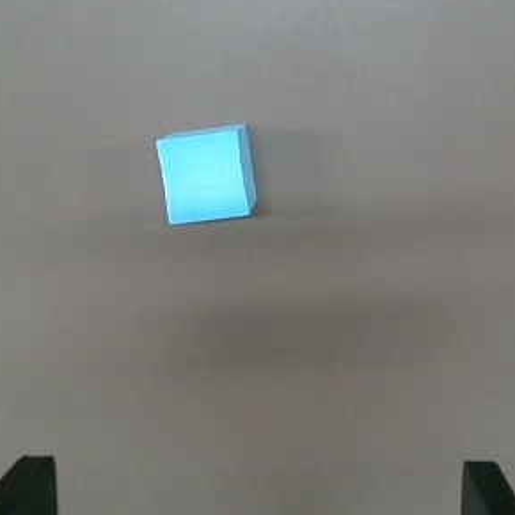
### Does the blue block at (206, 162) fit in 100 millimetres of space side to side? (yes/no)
Yes.

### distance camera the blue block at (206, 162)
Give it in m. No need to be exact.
About 0.48 metres.

